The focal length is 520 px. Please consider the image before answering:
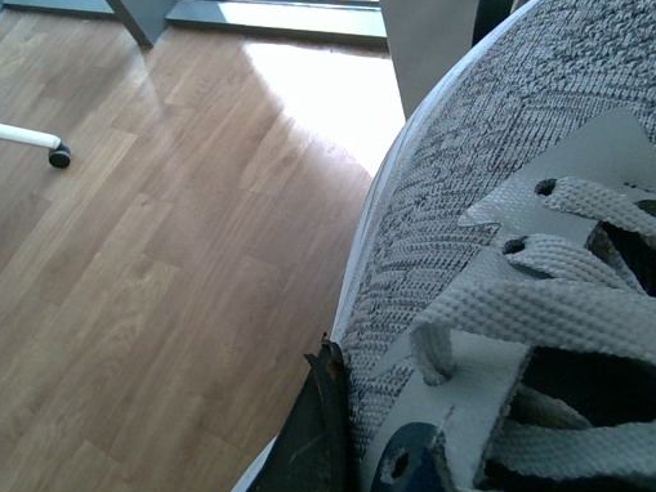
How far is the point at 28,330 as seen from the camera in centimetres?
98.3

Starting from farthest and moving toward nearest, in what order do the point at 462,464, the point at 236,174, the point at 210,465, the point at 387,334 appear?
1. the point at 236,174
2. the point at 210,465
3. the point at 387,334
4. the point at 462,464

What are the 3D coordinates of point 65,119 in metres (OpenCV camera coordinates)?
(-0.671, -0.325, 1.271)

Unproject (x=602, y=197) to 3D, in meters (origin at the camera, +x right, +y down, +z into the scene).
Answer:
(0.042, -0.007, 0.080)

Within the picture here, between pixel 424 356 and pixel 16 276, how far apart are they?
1.21 metres

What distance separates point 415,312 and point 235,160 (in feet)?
3.25

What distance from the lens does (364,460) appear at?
0.235 feet

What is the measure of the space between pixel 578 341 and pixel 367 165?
0.89 meters

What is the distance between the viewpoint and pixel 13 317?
1008 millimetres

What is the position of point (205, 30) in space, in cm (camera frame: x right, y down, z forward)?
(-30.4, -53.7, 126.0)

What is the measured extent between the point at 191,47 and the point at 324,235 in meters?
0.68

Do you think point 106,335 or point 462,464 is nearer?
point 462,464

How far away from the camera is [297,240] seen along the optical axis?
0.91 metres

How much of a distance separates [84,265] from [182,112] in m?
0.40

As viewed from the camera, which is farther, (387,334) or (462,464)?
(387,334)

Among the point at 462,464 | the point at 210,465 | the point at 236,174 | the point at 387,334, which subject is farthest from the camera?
the point at 236,174

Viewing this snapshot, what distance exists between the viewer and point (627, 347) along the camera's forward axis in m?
0.06

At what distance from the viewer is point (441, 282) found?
0.281ft

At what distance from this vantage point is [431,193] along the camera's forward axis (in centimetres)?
10.3

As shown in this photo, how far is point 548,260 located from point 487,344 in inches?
0.58

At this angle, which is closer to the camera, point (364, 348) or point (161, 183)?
point (364, 348)

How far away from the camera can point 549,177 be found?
0.291 feet

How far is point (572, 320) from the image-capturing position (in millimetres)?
62
